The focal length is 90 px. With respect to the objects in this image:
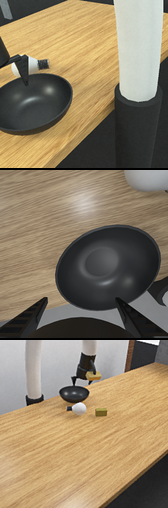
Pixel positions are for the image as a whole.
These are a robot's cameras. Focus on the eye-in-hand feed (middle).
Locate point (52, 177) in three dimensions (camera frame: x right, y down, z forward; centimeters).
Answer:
(-3.8, -9.4, 11.3)

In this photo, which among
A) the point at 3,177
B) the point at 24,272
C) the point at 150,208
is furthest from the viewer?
the point at 24,272

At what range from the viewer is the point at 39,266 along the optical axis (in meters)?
0.167

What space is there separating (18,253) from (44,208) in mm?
87

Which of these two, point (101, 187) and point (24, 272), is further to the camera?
point (24, 272)

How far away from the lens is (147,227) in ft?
0.503

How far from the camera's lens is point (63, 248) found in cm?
15.7

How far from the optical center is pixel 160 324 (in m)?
0.376

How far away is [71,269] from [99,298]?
8.3cm

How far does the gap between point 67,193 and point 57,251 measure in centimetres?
8.8

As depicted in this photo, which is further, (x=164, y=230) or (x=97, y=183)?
(x=164, y=230)

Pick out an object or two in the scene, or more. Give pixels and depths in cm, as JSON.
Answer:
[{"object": "bowl", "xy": [107, 267], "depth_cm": 17.8}]

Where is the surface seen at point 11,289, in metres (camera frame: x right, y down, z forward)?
(-0.146, 0.073, 0.186)

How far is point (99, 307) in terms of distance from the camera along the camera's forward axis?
0.560ft

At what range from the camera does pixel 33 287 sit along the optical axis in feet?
0.618

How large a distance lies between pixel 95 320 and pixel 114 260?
139 millimetres

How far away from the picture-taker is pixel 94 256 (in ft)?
0.539

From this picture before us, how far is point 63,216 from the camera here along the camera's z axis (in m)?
0.134
